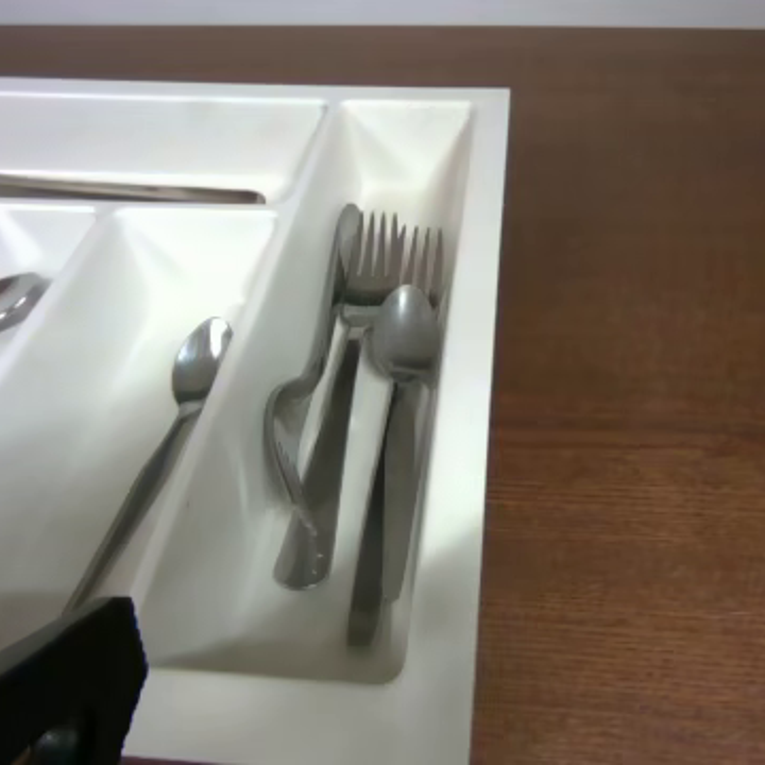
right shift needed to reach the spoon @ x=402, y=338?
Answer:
no
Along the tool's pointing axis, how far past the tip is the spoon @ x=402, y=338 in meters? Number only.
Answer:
0.201
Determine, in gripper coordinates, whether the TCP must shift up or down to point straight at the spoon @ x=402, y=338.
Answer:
down
